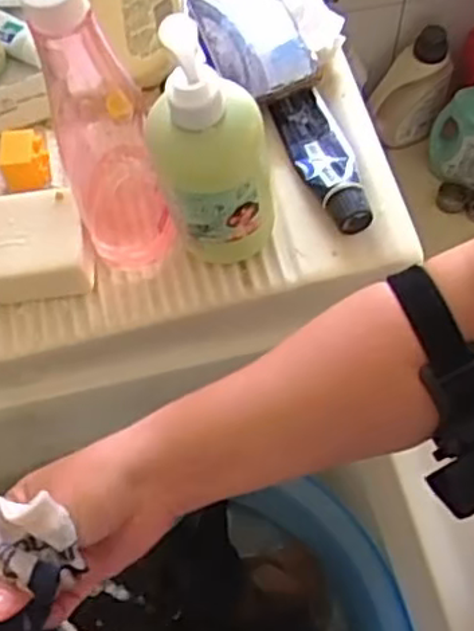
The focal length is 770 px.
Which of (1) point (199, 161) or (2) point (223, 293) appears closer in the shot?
(1) point (199, 161)

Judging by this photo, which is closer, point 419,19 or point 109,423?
point 109,423

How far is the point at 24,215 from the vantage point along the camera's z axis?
21.02 inches

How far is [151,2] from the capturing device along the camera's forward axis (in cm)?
55.9

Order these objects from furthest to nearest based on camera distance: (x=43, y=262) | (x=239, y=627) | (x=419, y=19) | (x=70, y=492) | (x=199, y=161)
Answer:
1. (x=419, y=19)
2. (x=239, y=627)
3. (x=43, y=262)
4. (x=199, y=161)
5. (x=70, y=492)

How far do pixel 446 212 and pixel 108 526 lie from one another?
4.883 feet

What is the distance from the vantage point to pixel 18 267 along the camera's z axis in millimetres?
514

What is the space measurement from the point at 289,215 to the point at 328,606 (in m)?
0.32

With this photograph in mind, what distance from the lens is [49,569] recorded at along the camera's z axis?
0.37 metres

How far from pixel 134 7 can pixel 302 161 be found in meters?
0.16

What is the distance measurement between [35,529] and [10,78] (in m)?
0.40

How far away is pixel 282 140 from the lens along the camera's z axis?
0.58 meters

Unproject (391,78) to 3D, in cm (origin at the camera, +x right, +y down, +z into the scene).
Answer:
(33.6, -51.6, 168.3)

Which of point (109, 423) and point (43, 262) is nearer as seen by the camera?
point (43, 262)

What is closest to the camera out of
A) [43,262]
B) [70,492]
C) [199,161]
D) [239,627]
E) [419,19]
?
[70,492]

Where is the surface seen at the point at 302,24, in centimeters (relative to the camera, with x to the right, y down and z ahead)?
(5.3, -23.3, 62.1)

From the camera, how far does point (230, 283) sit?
535 millimetres

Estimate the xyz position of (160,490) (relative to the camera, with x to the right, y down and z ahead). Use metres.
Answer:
(-0.040, 0.091, 0.401)

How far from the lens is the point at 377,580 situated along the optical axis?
592 mm

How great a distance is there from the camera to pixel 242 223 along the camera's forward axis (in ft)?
1.61

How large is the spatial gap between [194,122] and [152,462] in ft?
0.61

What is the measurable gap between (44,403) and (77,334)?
0.08 m

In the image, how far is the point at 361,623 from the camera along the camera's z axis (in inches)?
23.86
